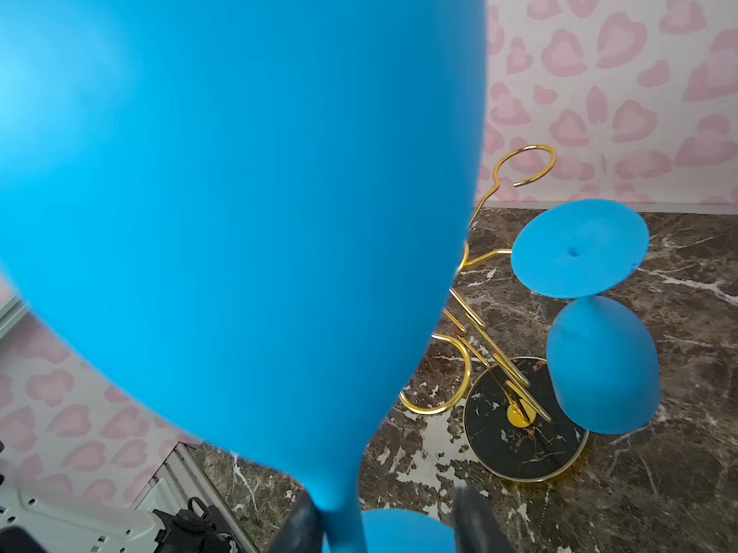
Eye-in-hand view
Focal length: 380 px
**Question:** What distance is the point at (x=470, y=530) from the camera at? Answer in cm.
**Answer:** 7.4 centimetres

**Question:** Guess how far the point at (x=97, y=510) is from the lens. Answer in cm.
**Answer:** 44.7 centimetres

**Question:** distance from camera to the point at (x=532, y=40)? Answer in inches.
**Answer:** 21.5 inches

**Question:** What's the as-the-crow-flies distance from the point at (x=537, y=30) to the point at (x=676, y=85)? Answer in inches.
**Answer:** 7.6 inches

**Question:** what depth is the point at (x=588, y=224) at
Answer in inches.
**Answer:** 9.3 inches

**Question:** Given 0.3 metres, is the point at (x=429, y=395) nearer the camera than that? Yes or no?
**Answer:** no

